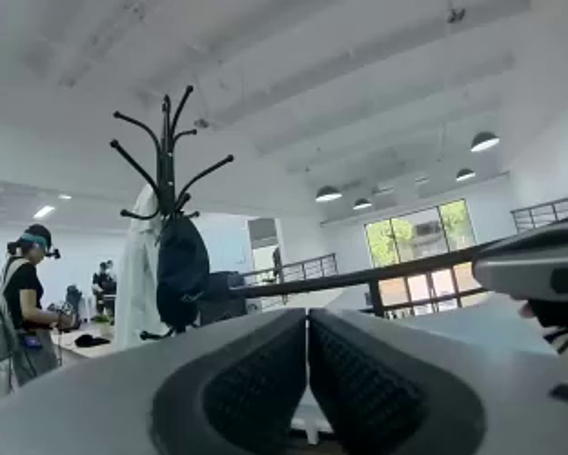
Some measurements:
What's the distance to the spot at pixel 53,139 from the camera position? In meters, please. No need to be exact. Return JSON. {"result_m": 2.61}
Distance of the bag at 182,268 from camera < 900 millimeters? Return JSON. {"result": true}
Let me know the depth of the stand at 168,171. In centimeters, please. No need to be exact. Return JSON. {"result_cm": 76}
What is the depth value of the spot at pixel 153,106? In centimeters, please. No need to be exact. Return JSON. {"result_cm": 342}
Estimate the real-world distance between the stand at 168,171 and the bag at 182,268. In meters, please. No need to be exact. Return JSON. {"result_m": 0.29}
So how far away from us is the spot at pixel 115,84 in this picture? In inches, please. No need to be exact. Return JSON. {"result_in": 111}
